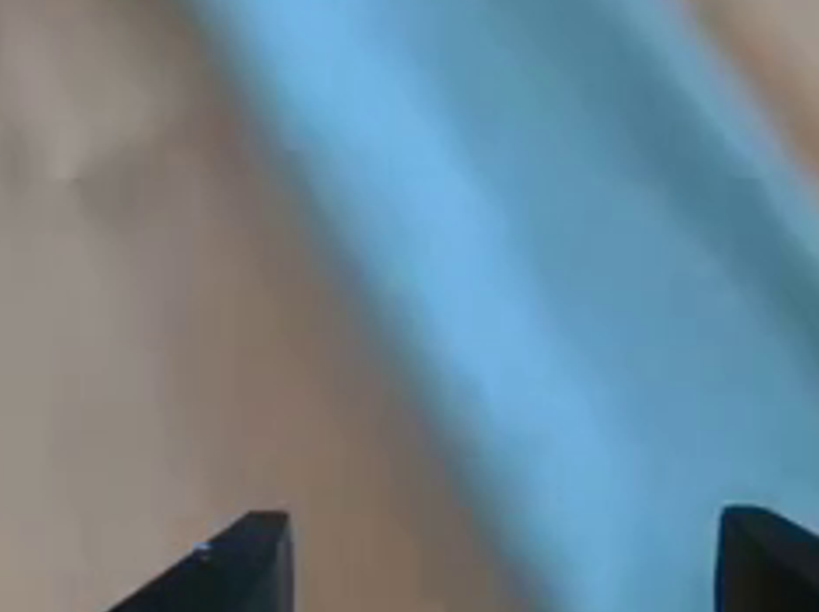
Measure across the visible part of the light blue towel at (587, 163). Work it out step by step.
Actual span ~ 9.5 cm
Edge pixels: (361, 297), (729, 81)
Span in pixels = sqrt((729 - 361)**2 + (297 - 81)**2) = 427 px
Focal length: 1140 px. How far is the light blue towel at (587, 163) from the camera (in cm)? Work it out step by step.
Depth = focal length * actual span / span in pixels = 1140 * 9.5 / 427 = 25.4 cm
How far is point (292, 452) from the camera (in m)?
0.23
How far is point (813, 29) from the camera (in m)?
0.26
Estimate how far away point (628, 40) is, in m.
0.26
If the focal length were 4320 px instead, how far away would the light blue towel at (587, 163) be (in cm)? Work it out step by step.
Depth = focal length * actual span / span in pixels = 4320 * 9.5 / 427 = 96.1 cm
